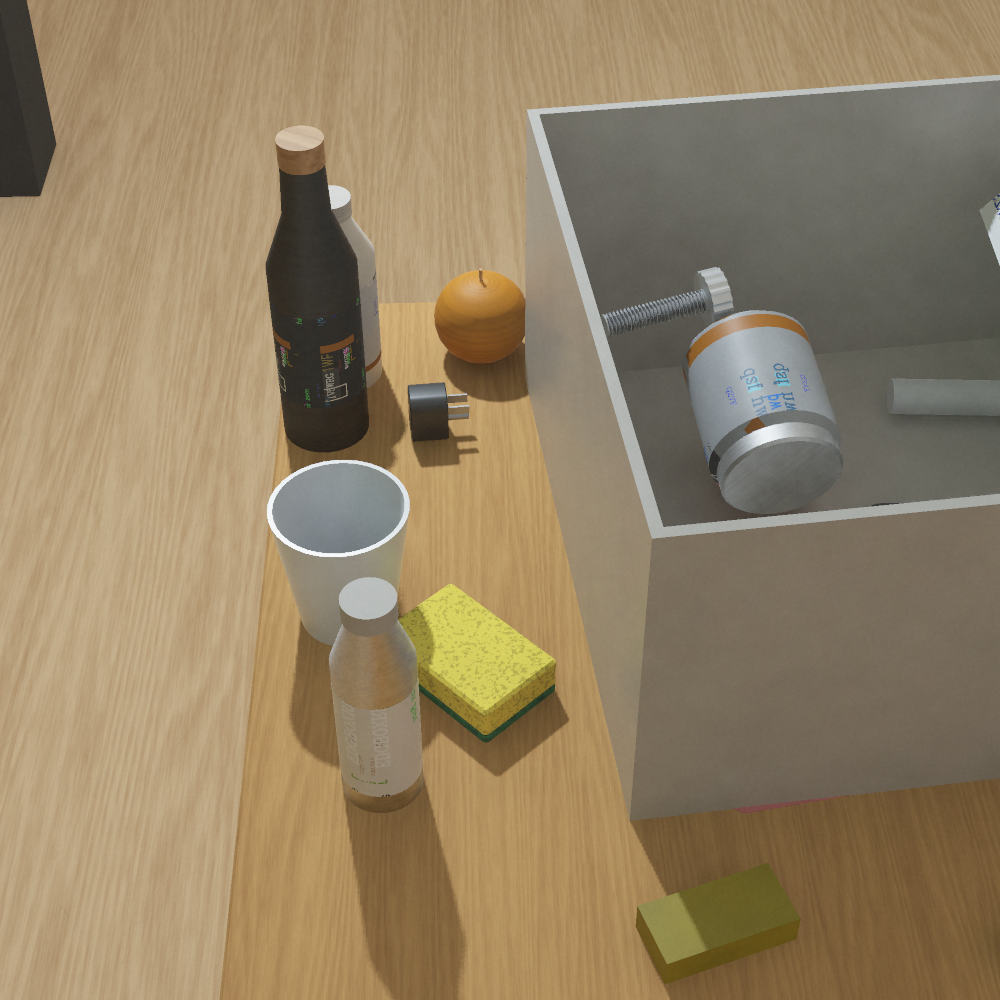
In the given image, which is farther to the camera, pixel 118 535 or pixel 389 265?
pixel 389 265

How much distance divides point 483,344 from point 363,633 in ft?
1.30

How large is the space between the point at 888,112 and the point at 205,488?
159.6 centimetres

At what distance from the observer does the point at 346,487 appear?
104.6 cm

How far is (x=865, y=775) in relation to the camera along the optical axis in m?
0.95

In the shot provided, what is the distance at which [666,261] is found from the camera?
46.42 inches

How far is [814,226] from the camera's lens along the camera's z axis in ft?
3.86

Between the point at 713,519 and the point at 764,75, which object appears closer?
the point at 713,519

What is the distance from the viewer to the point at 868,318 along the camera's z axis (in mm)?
1239

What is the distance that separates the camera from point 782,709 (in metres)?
0.90

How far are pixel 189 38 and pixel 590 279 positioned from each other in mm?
2621

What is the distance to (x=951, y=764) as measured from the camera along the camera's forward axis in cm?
95.6

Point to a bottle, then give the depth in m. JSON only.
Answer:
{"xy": [376, 700], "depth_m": 0.889}

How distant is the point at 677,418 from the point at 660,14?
2.63 meters

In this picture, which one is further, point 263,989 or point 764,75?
point 764,75

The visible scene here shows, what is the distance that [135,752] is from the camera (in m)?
2.17

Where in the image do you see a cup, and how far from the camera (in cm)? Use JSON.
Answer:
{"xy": [337, 524], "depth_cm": 106.1}

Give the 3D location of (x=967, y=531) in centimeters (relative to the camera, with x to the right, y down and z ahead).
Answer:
(22.8, 1.5, 82.7)

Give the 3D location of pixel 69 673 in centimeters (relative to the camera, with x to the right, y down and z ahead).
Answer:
(-57.5, 23.2, 226.9)
